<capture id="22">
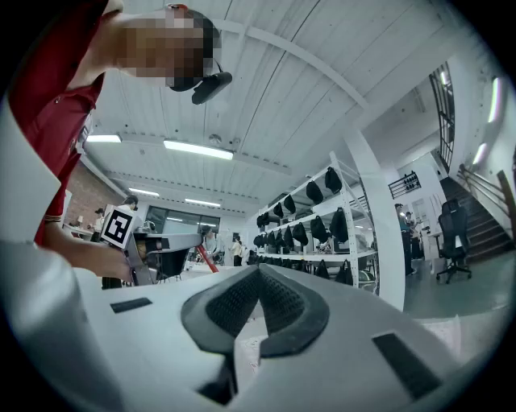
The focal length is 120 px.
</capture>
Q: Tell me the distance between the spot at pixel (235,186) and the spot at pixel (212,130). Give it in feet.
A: 6.3
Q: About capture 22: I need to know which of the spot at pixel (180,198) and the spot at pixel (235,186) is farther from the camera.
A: spot at pixel (180,198)
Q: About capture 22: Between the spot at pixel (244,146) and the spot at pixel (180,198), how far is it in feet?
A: 12.2
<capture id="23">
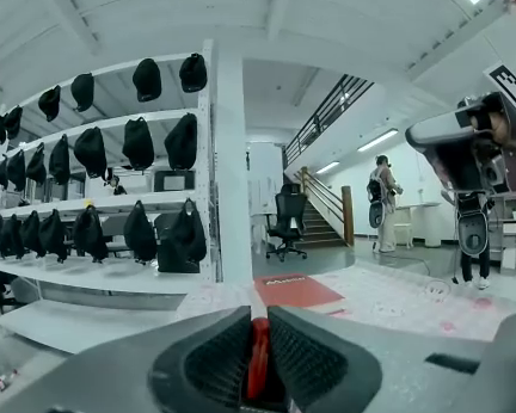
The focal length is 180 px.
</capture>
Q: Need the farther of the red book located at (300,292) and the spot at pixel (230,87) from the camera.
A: spot at pixel (230,87)
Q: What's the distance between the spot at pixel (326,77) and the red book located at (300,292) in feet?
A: 14.7
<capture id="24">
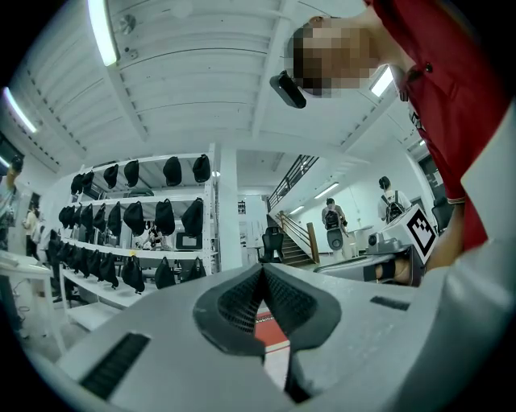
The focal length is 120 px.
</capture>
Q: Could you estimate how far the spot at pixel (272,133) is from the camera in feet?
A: 6.7
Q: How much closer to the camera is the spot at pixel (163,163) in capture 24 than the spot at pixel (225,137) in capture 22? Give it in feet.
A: 3.2
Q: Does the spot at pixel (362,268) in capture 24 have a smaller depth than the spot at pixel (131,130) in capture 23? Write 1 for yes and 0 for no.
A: 1
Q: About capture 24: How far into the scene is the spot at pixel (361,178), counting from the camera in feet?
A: 9.7
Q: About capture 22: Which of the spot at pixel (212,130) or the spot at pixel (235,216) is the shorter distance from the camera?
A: spot at pixel (212,130)
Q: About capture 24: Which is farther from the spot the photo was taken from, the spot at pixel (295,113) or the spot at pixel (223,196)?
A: spot at pixel (295,113)
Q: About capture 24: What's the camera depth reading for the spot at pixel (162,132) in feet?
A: 5.1
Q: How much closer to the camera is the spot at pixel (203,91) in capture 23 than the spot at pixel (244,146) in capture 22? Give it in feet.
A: 4.3
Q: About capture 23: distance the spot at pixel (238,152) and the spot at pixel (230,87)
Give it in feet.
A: 2.0
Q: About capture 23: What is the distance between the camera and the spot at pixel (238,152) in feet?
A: 4.5
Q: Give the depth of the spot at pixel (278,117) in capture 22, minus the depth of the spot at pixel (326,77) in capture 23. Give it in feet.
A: -5.9
